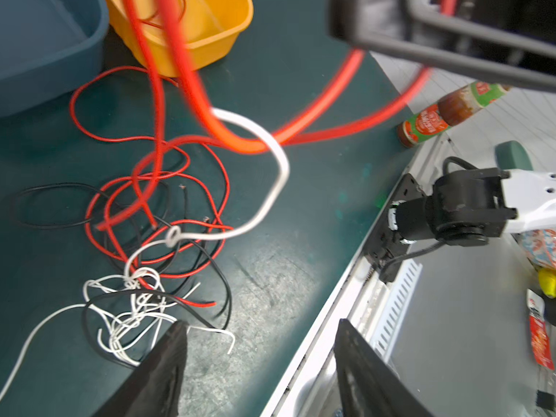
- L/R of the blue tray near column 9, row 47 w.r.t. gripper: left
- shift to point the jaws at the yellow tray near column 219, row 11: 0.053 meters left, then 0.153 meters up
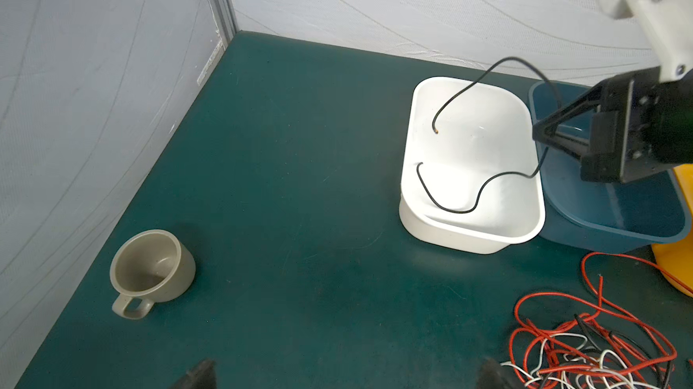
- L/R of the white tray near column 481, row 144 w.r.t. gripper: right
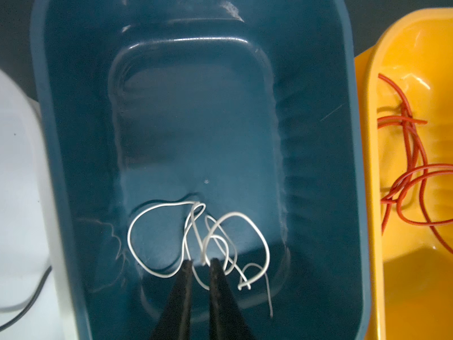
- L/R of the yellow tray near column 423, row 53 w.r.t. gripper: right
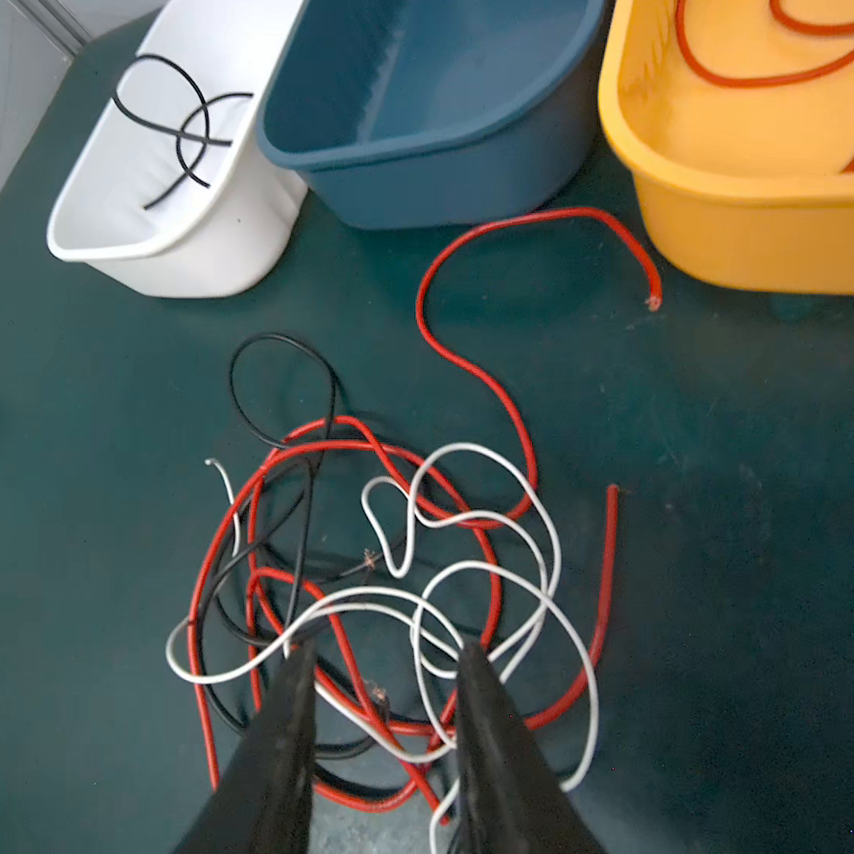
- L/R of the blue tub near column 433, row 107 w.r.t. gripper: right
